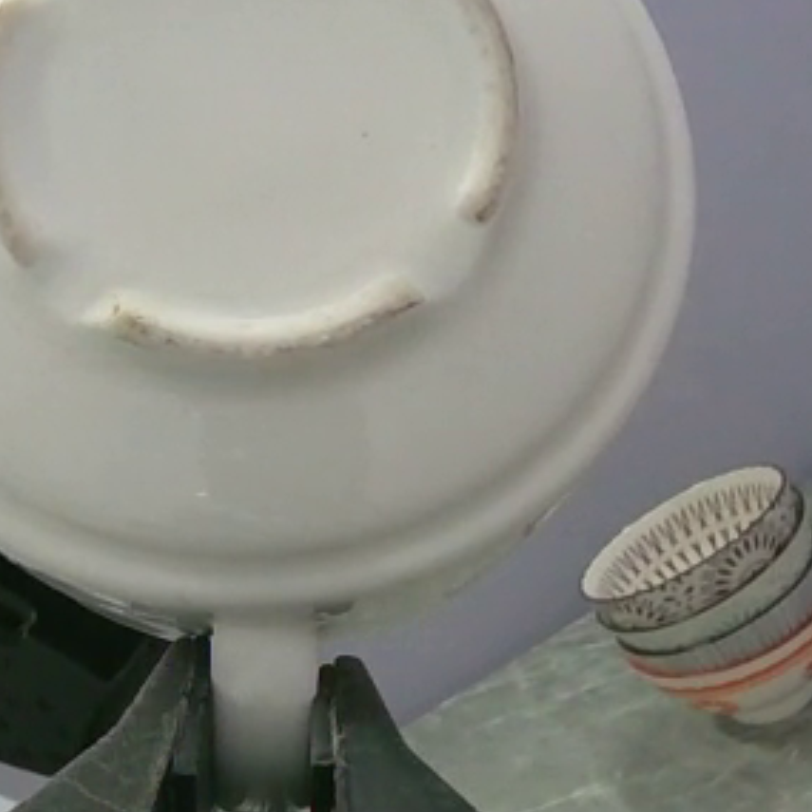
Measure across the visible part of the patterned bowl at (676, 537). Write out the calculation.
True span: about 11.0 cm
Opposite edges: (597, 608), (798, 490)
Span in pixels = sqrt((798 - 597)^2 + (608 - 490)^2) = 233 px
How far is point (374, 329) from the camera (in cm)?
11.3
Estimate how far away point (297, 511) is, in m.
0.117
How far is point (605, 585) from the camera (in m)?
0.594
